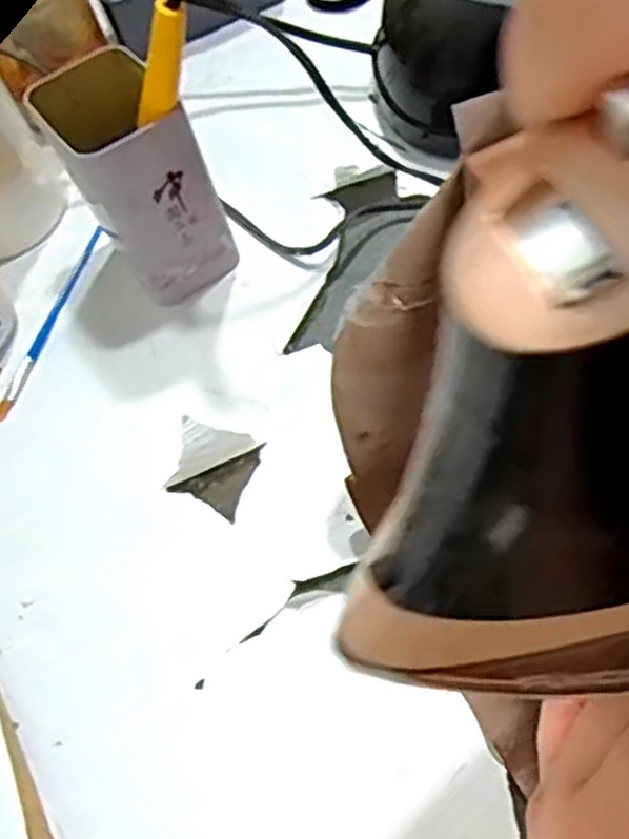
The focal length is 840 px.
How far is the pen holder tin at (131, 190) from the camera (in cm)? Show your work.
Endpoints: (73, 62), (215, 283)
Real span ≈ 14.5 cm
Span in the image = √((215 − 73)² + (283 − 62)²) = 263 px
Distance = focal length × real span / span in the image = 840 × 14.5 / 263 = 46.3 cm
